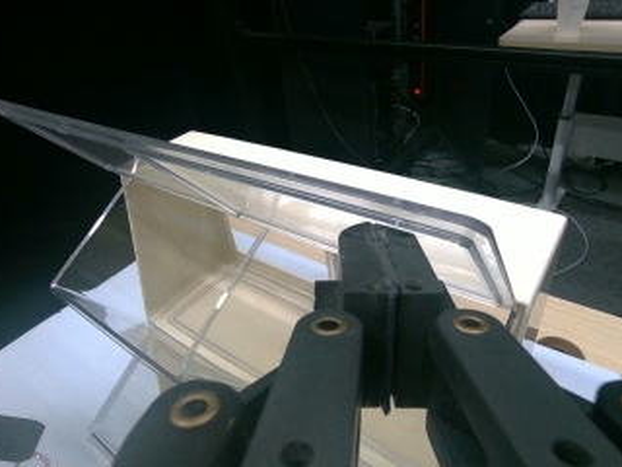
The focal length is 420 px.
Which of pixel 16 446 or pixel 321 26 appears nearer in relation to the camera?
pixel 16 446

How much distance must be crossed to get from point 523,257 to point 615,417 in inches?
4.92

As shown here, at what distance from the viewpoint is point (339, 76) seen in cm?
143.3

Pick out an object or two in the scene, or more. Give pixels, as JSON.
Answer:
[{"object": "raised clear lid", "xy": [216, 170]}]

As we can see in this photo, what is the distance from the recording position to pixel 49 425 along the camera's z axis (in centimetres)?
43.4

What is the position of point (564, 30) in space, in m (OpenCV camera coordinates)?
(0.614, -0.491, 0.979)

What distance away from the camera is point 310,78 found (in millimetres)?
1475

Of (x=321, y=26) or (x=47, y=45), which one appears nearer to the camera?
(x=47, y=45)

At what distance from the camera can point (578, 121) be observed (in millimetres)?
1387

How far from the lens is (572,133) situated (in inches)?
55.74

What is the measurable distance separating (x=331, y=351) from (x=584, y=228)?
5.649ft

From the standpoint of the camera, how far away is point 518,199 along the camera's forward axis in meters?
1.667

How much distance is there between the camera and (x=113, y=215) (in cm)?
29.2

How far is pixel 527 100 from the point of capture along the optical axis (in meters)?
1.645

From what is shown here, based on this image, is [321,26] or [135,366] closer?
[135,366]

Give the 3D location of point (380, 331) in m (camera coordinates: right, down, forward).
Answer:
(0.013, 0.019, 0.080)

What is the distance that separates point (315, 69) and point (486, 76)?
651 millimetres

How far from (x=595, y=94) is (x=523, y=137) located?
0.418 metres
